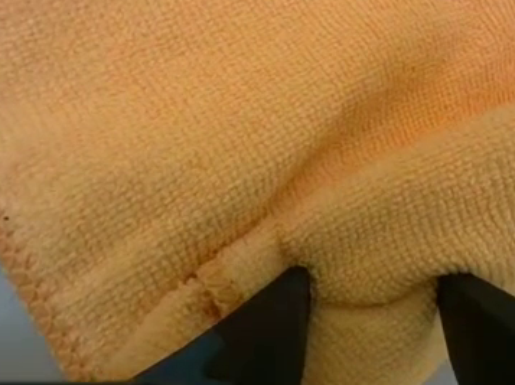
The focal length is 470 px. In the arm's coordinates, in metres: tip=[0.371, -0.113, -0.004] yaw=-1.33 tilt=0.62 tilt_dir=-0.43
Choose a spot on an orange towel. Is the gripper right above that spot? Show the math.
Orange towel: pixel (364, 279)
Where the gripper would land: (369, 289)
Error right in the picture ≈ -0.006 m
Error up in the picture ≈ 0.002 m
Picture right, in the arm's axes = (cos(yaw), sin(yaw)) = (cos(-1.33), sin(-1.33)) = (0.238, -0.971)
Picture up, in the arm's axes = (-sin(yaw), cos(yaw)) = (0.971, 0.238)
Move = error right × picture right + error up × picture up = -0.006 × (0.238, -0.971) + 0.002 × (0.971, 0.238) = (0.001, 0.006) m
Goal = tip + move = (0.371, -0.113) + (0.001, 0.006) = (0.372, -0.107) m
Length of the move = √(0.001² + 0.006²) = 0.006 m
Lined up (within 0.02 m)? 0.006 < 0.02, so yes
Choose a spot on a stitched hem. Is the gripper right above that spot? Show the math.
Stitched hem: pixel (214, 283)
Where the gripper would land: (369, 289)
Error right in the picture ≈ -0.036 m
Error up in the picture ≈ 0.002 m
Picture right, in the arm's axes = (cos(yaw), sin(yaw)) = (cos(-1.33), sin(-1.33)) = (0.238, -0.971)
Picture up, in the arm's axes = (-sin(yaw), cos(yaw)) = (0.971, 0.238)
Move = error right × picture right + error up × picture up = -0.036 × (0.238, -0.971) + 0.002 × (0.971, 0.238) = (-0.007, 0.035) m
Goal = tip + move = (0.371, -0.113) + (-0.007, 0.035) = (0.364, -0.078) m
Length of the move = √((-0.007)² + 0.035²) = 0.036 m
Lined up (within 0.02 m)? 0.036 ≥ 0.02, so no
